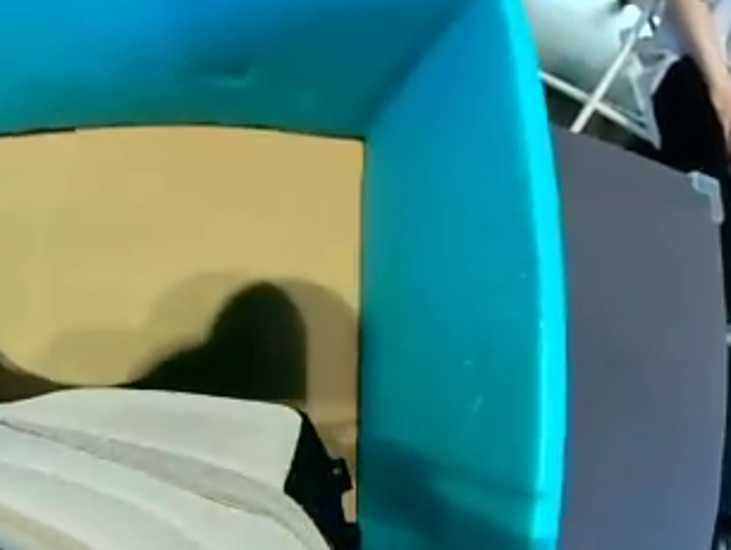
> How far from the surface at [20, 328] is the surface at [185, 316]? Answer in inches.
3.2 in
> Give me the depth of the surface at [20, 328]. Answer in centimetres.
19.1 cm
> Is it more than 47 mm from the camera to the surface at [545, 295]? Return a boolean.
True
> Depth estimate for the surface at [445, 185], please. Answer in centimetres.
16.2 cm
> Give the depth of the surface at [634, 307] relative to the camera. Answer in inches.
12.0 in
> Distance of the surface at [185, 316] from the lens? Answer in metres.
0.215 m
